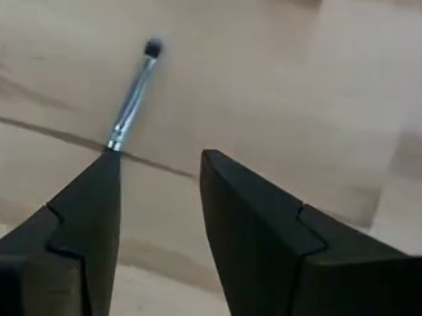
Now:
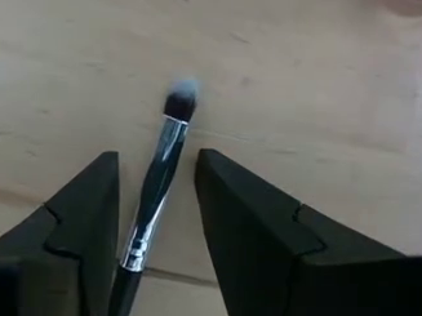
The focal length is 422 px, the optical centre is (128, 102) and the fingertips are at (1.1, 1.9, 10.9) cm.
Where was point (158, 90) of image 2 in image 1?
[140, 39]
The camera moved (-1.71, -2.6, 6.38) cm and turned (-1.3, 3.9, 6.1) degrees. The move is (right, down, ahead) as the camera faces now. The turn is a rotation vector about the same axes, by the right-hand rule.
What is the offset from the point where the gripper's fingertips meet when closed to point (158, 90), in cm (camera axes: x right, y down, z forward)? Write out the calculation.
Same point in image 1: (140, 39)
Lens distortion: small
Corrected for the turn = (140, 39) rotated by (1.3, -3.9, -6.1) degrees = (104, 30)
Parallax in y = 30 − 90 = -60 px
Pixels from centre = 30 − 102 = -72 px
Depth = (focal length × move down − pixels from centre × move ahead) ÷ parallax = (422 × (-2.6) − (-72) × 6.38) ÷ (-60) = (-1097.2 − (-459.36)) ÷ (-60) = -637.84 ÷ (-60) = 10.6 cm
Right of the camera = (x − centre x) × depth ÷ focal length = (158 − 128) × 10.6 ÷ 422 = 0.8 cm
Down from the camera = (y − centre y) × depth ÷ focal length = (90 − 102) × 10.6 ÷ 422 = -0.3 cm
Offset = (right, down, depth) − fingertips = (0.8, -0.3, 10.6) − (1.1, 1.9, 10.9) = (-0.3, -2.2, -0.3) cm
Between the fingers? no
